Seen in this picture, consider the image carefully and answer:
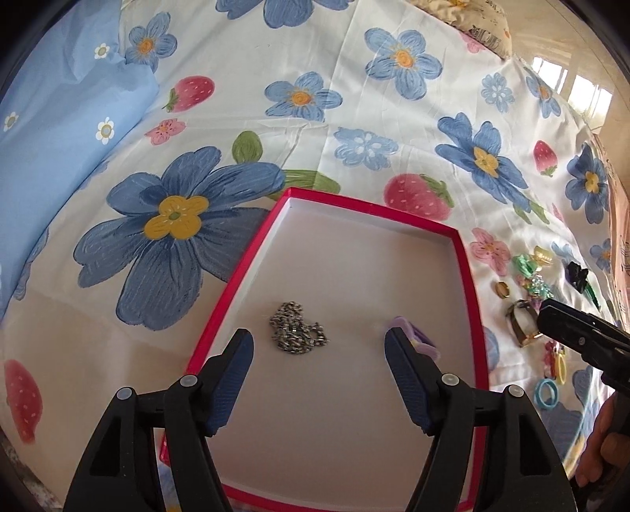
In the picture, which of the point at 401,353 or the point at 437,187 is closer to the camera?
the point at 401,353

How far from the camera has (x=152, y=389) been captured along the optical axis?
133 millimetres

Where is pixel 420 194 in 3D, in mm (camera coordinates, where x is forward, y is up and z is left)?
(329, 113, -152)

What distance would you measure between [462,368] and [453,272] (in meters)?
0.112

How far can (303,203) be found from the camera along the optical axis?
279mm

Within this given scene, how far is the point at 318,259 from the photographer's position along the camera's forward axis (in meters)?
0.239

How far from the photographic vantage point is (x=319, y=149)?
353 millimetres

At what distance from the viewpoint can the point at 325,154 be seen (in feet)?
1.165

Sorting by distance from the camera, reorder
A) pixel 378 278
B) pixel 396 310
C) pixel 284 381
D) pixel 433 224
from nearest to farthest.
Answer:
pixel 284 381, pixel 396 310, pixel 378 278, pixel 433 224

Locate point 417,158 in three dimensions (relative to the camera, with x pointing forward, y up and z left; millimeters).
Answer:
(374, 198, -174)

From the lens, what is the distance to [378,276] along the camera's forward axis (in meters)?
0.234

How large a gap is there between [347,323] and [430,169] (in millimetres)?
323

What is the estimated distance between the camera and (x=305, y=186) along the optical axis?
1.019ft

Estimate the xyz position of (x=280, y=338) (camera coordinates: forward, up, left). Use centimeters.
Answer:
(18.0, -5.3, 3.0)

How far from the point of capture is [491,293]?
0.235 metres

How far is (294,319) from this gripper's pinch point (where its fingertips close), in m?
0.064

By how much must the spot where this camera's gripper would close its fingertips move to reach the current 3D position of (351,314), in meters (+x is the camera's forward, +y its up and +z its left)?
(0.074, -0.004, -0.028)

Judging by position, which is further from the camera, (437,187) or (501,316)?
(437,187)

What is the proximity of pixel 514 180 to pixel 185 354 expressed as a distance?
0.695 m

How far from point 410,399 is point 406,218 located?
23.1cm

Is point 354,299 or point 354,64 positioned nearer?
point 354,299

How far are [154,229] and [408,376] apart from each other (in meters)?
0.282

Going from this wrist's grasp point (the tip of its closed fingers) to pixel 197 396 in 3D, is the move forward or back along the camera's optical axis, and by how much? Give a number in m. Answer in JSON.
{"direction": "back", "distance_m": 0.064}

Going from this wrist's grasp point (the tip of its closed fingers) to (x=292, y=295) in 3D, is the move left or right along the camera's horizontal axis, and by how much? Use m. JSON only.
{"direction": "left", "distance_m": 0.023}

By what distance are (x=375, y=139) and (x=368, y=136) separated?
0.012 metres

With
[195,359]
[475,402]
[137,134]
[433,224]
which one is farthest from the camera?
[137,134]

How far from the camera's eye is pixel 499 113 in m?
0.380
